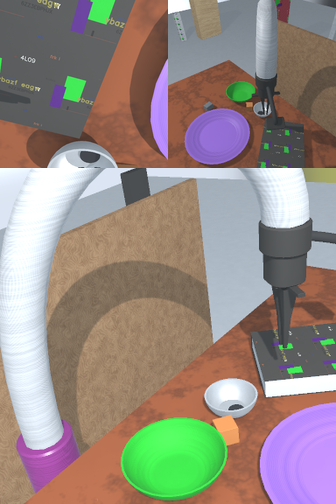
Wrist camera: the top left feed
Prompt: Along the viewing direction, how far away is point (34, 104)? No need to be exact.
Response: I'd say 19 centimetres.

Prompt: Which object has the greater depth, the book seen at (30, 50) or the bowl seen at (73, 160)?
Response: It's the bowl.

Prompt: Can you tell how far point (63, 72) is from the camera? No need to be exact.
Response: Maybe 18 centimetres.

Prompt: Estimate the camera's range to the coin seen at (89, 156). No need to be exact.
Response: 27 centimetres.

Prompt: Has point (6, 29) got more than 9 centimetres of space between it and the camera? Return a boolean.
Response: true

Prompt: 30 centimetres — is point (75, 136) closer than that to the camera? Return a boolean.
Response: true

